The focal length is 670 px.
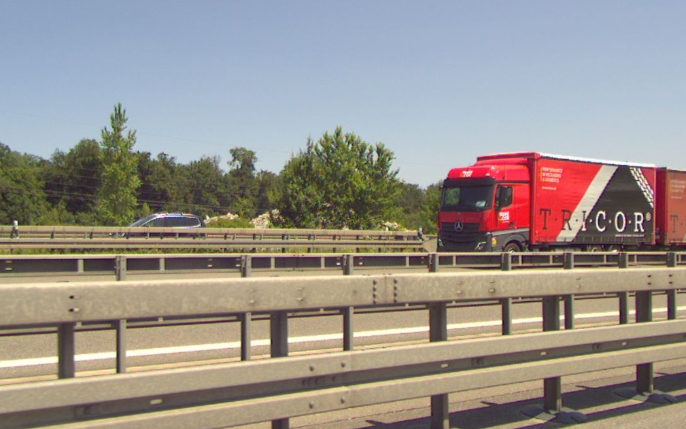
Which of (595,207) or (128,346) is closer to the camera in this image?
(128,346)

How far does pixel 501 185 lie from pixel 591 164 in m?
3.46

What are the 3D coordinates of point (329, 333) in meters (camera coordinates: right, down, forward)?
(-0.22, 1.55, 9.12)

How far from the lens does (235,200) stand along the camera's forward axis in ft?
146

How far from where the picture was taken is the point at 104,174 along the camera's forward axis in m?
71.8

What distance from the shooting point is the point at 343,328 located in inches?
383

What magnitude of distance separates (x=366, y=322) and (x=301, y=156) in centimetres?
3764

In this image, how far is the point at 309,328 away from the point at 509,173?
17.3 meters

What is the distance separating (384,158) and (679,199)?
70.2 ft

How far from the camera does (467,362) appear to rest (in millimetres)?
4596

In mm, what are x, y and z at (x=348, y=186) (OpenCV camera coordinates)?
(209, -1938, 48450)

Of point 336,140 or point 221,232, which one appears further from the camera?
point 336,140

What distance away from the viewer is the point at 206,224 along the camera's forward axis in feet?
81.5

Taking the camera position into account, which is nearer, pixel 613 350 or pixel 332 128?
pixel 613 350

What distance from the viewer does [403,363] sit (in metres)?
4.25

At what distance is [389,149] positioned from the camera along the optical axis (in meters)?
49.7

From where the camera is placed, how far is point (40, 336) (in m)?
3.17

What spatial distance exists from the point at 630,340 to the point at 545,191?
21.2 metres

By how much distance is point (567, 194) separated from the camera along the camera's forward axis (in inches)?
1062

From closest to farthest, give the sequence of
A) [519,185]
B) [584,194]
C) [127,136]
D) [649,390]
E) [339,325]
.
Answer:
[649,390], [339,325], [519,185], [584,194], [127,136]

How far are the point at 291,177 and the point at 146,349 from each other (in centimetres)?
3904

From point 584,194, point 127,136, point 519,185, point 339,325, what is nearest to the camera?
point 339,325

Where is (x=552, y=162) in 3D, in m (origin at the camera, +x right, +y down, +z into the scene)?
(7.59, -1.87, 26.46)
